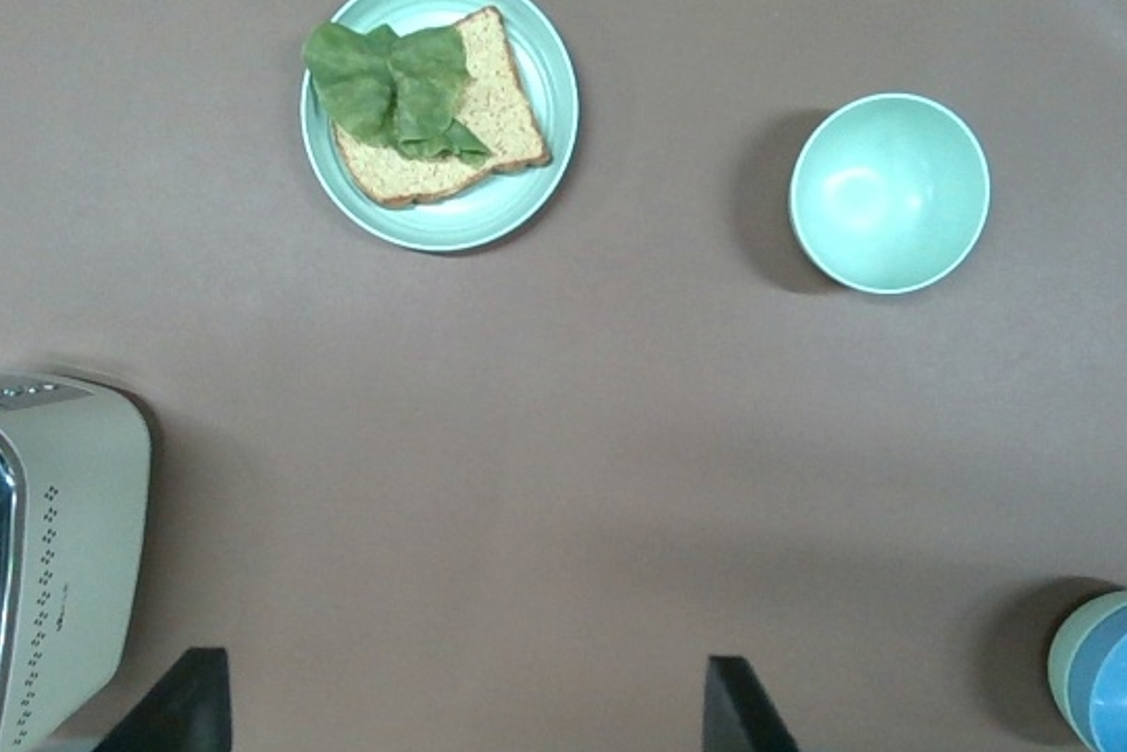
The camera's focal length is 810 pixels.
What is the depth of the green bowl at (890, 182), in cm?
55.6
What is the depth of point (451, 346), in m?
0.62
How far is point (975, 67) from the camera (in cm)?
59.3
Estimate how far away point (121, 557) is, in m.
0.59
